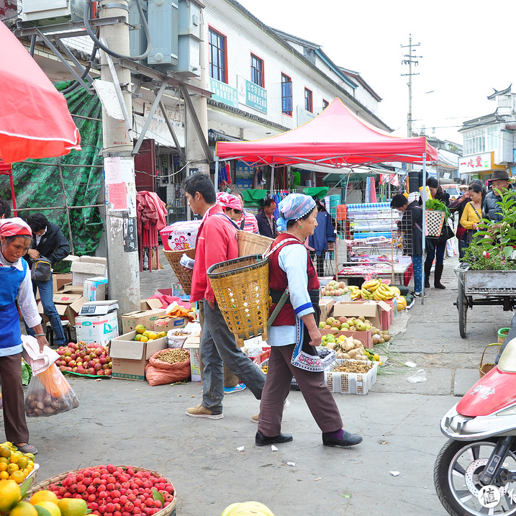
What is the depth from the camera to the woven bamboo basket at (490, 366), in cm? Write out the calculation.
Edges: (492, 343), (480, 378)
Physical size across the line of sight ~ 34.5 cm
Apparent size = sqrt((492 - 480)**2 + (378 - 343)**2) = 37 px
Focal length ~ 600 px
Depth = focal length * physical size / apparent size = 600 * 34.5 / 37 = 559.5 cm
